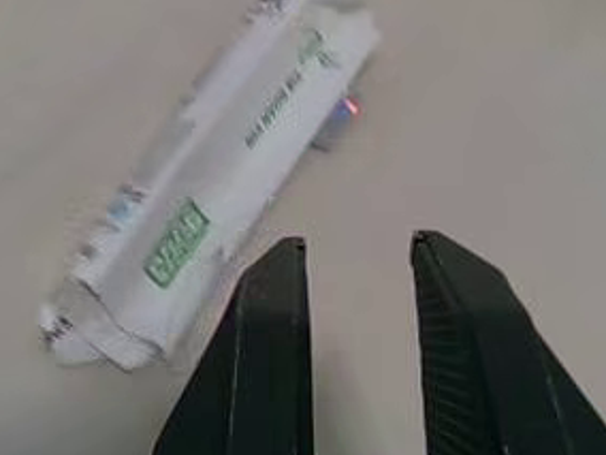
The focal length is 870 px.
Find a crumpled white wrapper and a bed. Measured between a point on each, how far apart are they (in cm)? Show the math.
Crumpled white wrapper: at (210, 178), depth ≈ 22.2 cm
Bed: at (589, 206), depth ≈ 25.3 cm
Gap across the image ≈ 10.9 cm
Depth gap = 25.3 − 22.2 = 3.1 cm
Total distance = √(gap across the image² + depth gap²) = √(10.9² + 3.1²) = 11.3 cm
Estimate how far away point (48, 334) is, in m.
0.200
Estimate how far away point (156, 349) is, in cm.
20.2
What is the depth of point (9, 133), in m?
0.231
